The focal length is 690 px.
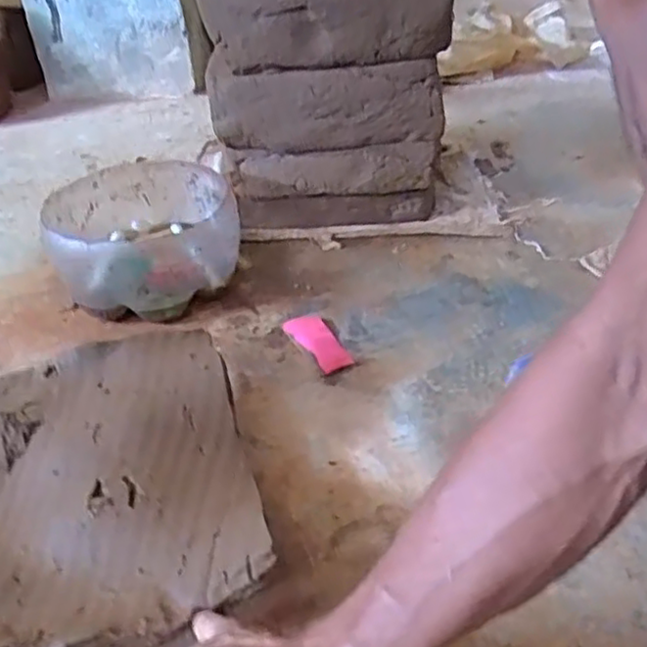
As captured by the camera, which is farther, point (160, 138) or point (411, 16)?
point (160, 138)

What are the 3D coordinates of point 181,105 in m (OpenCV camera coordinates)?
(-0.313, -0.482, 1.515)

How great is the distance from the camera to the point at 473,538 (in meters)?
0.34

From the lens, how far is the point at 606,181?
1.11 m

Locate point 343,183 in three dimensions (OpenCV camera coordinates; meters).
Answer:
(0.027, -0.193, 0.949)

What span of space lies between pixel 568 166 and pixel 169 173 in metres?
0.67

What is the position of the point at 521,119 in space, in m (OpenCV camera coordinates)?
(0.374, -0.386, 1.301)

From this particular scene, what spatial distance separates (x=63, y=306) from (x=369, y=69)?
1.608 ft

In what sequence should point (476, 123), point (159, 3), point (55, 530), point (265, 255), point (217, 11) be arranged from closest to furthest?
point (55, 530)
point (217, 11)
point (265, 255)
point (476, 123)
point (159, 3)

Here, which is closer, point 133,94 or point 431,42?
point 431,42

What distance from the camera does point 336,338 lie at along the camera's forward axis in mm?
805

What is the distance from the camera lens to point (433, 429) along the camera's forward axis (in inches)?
26.87

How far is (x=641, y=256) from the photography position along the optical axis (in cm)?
29.9

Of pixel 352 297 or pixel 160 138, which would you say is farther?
pixel 160 138

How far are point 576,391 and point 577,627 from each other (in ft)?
0.90

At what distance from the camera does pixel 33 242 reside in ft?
3.33

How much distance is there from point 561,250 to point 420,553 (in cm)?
69.1

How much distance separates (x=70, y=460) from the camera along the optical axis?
1.922 ft

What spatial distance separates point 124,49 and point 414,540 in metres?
1.42

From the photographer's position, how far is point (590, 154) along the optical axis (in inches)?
46.83

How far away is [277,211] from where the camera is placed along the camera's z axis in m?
0.98

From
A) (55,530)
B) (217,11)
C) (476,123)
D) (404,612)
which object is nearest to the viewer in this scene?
(404,612)

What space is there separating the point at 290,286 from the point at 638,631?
549 millimetres
